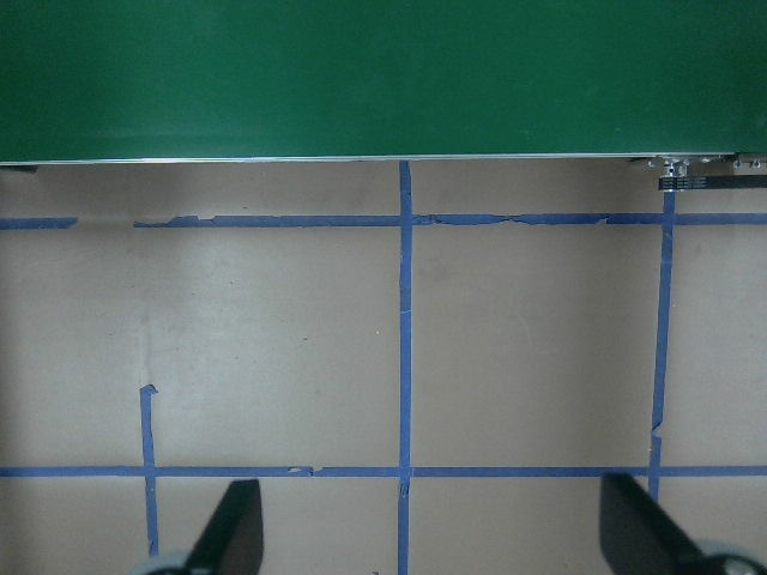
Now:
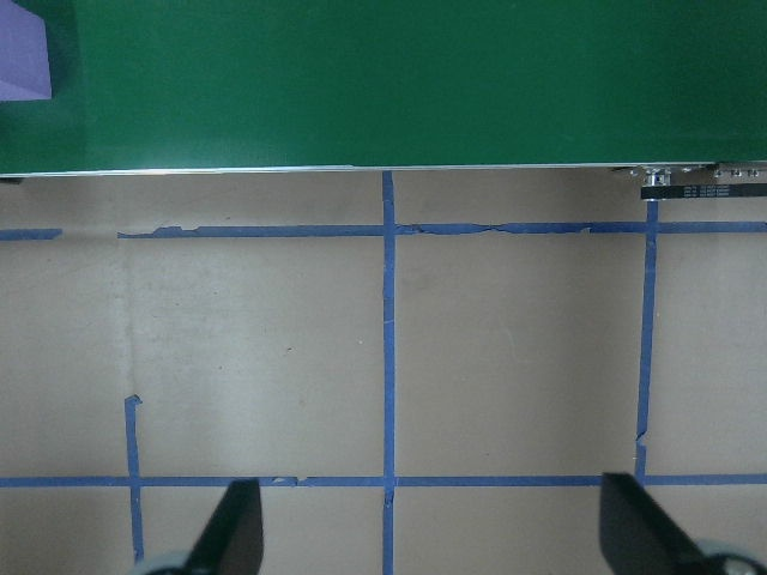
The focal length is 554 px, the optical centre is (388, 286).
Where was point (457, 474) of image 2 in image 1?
[472, 465]
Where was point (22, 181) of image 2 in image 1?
[36, 169]
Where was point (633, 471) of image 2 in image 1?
[648, 462]
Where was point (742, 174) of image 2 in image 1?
[761, 165]
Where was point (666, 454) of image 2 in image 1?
[682, 446]
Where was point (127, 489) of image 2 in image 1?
[142, 479]
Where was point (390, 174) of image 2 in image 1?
[407, 163]
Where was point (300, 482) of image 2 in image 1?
[315, 472]
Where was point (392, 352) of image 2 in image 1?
[408, 343]
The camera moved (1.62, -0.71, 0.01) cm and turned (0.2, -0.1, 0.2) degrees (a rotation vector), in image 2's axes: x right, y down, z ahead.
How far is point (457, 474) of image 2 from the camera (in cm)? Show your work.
Same point in image 1: (472, 465)
Lens distortion: small
With the camera's turn undone = (472, 465) rotated by (-0.2, 0.1, -0.2) degrees = (474, 467)
Disparity in x = 474 − 457 = 17 px
Pixels from centre = 474 − 388 = 86 px
Depth = (focal length × move right − pixels from centre × move ahead) ÷ disparity = (554 × 1.62 − 86 × 0.01) ÷ 17 = (897.48 − 0.86) ÷ 17 = 896.62 ÷ 17 = 52.7 cm
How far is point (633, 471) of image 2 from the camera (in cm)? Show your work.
Same point in image 1: (648, 462)
Lens distortion: small
With the camera's turn undone = (648, 462) rotated by (-0.2, 0.1, -0.2) degrees = (650, 463)
Disparity in x = 650 − 633 = 17 px
Pixels from centre = 650 − 388 = 262 px
Depth = (focal length × move right − pixels from centre × move ahead) ÷ disparity = (554 × 1.62 − 262 × 0.01) ÷ 17 = (897.48 − 2.62) ÷ 17 = 894.86 ÷ 17 = 52.6 cm
